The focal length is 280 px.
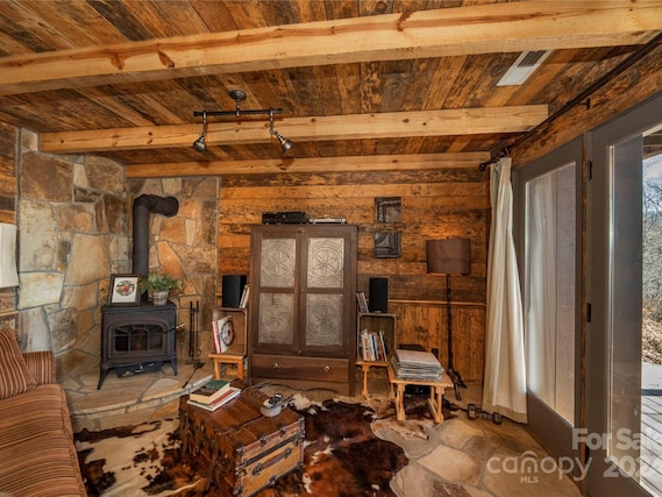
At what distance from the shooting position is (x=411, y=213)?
3174mm

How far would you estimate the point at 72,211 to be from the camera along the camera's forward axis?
9.08 feet

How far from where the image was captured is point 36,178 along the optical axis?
8.04 feet

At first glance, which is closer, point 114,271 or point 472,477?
point 472,477

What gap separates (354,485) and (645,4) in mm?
2737

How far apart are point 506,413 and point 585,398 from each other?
82 cm

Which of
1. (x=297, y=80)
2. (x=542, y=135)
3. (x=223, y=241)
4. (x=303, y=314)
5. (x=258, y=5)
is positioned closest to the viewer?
(x=258, y=5)

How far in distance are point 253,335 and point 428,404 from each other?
1.80 meters

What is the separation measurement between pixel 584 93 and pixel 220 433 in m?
2.83

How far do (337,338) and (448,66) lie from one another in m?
2.30

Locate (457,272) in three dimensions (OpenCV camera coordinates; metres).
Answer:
(1.12, 0.22, 2.58)

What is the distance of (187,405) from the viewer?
6.05ft

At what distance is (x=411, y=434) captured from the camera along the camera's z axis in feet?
7.30

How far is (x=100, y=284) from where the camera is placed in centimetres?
304

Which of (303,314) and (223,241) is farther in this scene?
(223,241)

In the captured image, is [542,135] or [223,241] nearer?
[542,135]

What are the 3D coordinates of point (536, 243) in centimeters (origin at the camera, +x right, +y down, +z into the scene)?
(162, -4, 230)

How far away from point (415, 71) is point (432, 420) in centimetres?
261

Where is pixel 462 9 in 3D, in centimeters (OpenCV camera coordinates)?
(56, -103, 124)

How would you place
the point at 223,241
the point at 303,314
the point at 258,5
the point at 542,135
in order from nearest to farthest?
1. the point at 258,5
2. the point at 542,135
3. the point at 303,314
4. the point at 223,241

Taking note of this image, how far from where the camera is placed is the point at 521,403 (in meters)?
2.34

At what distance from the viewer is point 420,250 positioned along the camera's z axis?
10.4ft

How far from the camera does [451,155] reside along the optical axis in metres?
3.01
